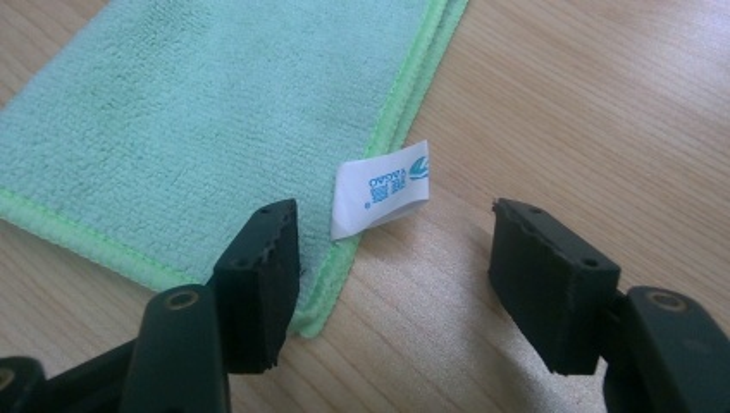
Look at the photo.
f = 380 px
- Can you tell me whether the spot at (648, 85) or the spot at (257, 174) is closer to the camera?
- Pretty sure it's the spot at (257, 174).
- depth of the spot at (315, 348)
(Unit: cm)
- The spot at (315, 348) sits about 10.2 cm away.
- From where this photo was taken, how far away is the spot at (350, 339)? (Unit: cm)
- Its depth is about 10.3 cm.
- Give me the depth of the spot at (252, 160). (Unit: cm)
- It's 10.5 cm away.
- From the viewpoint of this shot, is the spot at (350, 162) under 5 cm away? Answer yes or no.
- No.
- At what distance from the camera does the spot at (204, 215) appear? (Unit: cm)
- Looks like 9.9 cm.
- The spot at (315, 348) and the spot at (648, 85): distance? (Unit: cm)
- That's roughly 14.5 cm.
